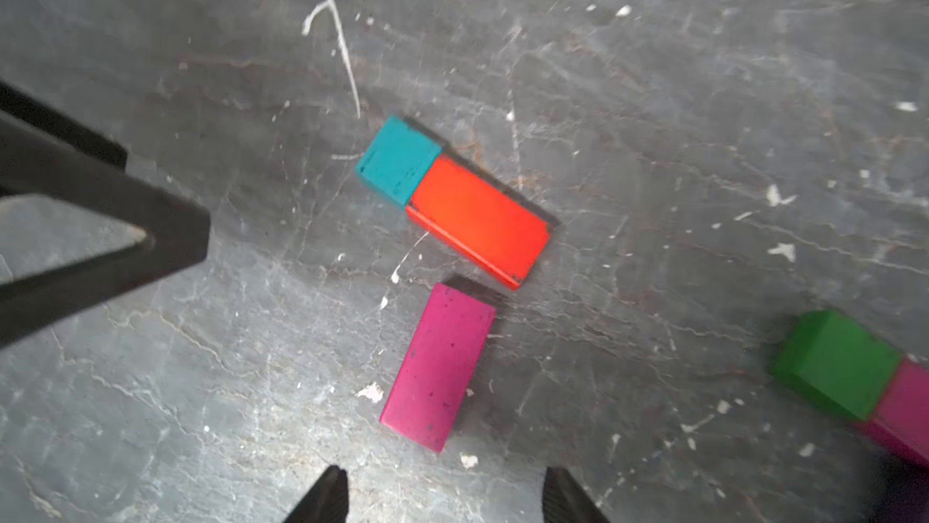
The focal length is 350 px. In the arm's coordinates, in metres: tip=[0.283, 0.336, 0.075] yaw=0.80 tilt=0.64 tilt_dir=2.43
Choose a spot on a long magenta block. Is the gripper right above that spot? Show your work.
Long magenta block: at (437, 367)
Spot straight below the gripper: (458, 428)
Error right in the picture ≈ -0.009 m
Error up in the picture ≈ 0.026 m
Picture right, in the arm's axes = (cos(yaw), sin(yaw)) = (cos(0.80), sin(0.80)) = (0.697, 0.717)
Picture up, in the arm's axes = (-sin(yaw), cos(yaw)) = (-0.717, 0.697)
Move = error right * picture right + error up * picture up = -0.009 * (0.697, 0.717) + 0.026 * (-0.717, 0.697) = (-0.025, 0.012) m
Target = tip + move = (0.283, 0.336) + (-0.025, 0.012) = (0.258, 0.348) m
Distance to move = sqrt((-0.025)^2 + 0.012^2) = 0.028 m
Lined up (within 0.02 m)? 0.028 >= 0.02, so no
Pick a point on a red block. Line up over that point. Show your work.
Red block: at (480, 221)
Spot straight below the gripper: (458, 428)
Error right in the picture ≈ 0.009 m
Error up in the picture ≈ 0.084 m
Picture right, in the arm's axes = (cos(yaw), sin(yaw)) = (cos(0.80), sin(0.80)) = (0.697, 0.717)
Picture up, in the arm's axes = (-sin(yaw), cos(yaw)) = (-0.717, 0.697)
Move = error right * picture right + error up * picture up = 0.009 * (0.697, 0.717) + 0.084 * (-0.717, 0.697) = (-0.054, 0.065) m
Target = tip + move = (0.283, 0.336) + (-0.054, 0.065) = (0.229, 0.401) m
Distance to move = sqrt((-0.054)^2 + 0.065^2) = 0.085 m
Already lined up (within 0.02 m)? 0.085 >= 0.02, so no
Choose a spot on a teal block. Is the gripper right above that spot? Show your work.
Teal block: at (399, 159)
Spot straight below the gripper: (458, 428)
Error right in the picture ≈ -0.027 m
Error up in the picture ≈ 0.111 m
Picture right, in the arm's axes = (cos(yaw), sin(yaw)) = (cos(0.80), sin(0.80)) = (0.697, 0.717)
Picture up, in the arm's axes = (-sin(yaw), cos(yaw)) = (-0.717, 0.697)
Move = error right * picture right + error up * picture up = -0.027 * (0.697, 0.717) + 0.111 * (-0.717, 0.697) = (-0.098, 0.058) m
Target = tip + move = (0.283, 0.336) + (-0.098, 0.058) = (0.185, 0.394) m
Distance to move = sqrt((-0.098)^2 + 0.058^2) = 0.114 m
Lined up (within 0.02 m)? 0.114 >= 0.02, so no
